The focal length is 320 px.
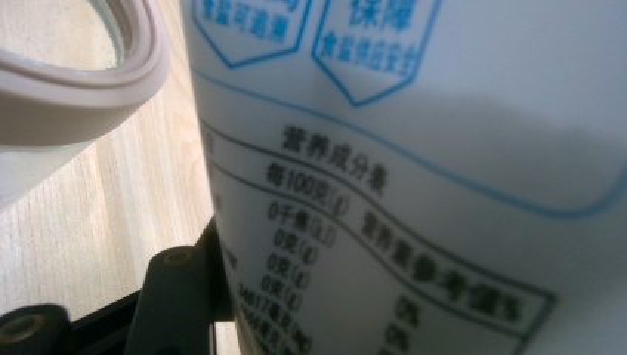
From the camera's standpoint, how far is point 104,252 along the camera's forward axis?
141 mm

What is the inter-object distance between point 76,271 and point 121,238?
0.025m

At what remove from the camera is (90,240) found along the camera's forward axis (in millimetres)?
139

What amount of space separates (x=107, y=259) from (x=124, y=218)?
2.3 centimetres

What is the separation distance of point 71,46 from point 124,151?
0.064m

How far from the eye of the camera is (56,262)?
0.407 feet

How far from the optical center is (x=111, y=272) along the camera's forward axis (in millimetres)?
140

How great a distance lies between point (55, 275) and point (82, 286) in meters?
0.010

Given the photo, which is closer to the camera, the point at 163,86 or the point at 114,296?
the point at 114,296

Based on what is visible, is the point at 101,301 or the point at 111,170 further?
the point at 111,170

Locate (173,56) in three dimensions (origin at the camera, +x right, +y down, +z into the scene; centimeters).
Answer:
(-10.8, -9.3, 24.8)

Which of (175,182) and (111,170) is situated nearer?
(111,170)

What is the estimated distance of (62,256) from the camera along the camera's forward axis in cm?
12.7

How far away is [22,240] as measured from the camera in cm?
11.8

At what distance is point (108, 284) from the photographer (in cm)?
13.7

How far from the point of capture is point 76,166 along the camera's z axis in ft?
0.481

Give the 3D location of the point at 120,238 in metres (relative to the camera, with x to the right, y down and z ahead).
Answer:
(-0.091, 0.029, 0.150)

